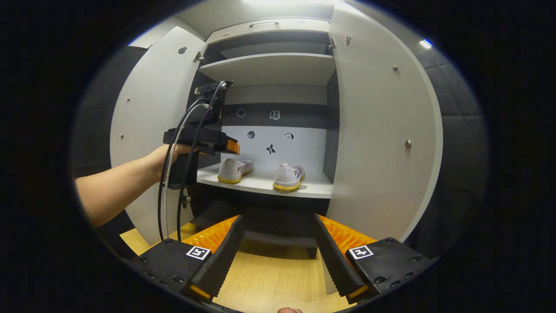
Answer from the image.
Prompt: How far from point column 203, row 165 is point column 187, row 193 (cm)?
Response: 16cm

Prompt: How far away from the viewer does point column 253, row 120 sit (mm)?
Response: 603mm

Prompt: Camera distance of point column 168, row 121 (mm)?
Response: 291mm

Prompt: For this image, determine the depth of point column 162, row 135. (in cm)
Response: 28cm

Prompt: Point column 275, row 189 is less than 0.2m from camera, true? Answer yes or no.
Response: no

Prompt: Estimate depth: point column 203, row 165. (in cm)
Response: 51cm

